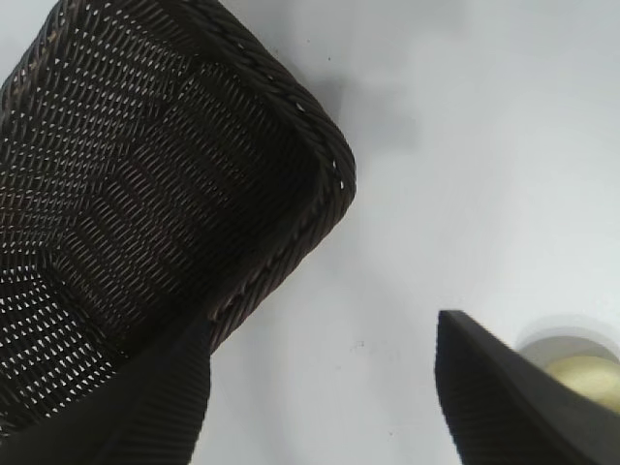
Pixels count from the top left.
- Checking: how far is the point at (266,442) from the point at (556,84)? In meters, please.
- Looks like 0.288 m.
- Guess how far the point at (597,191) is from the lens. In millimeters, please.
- About 278 mm from the camera.
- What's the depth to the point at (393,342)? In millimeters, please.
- 312 mm or so.
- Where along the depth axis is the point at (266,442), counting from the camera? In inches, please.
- About 13.3 in.
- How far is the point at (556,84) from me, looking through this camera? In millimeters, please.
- The point at (556,84) sits about 284 mm away.
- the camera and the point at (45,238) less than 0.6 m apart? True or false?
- true
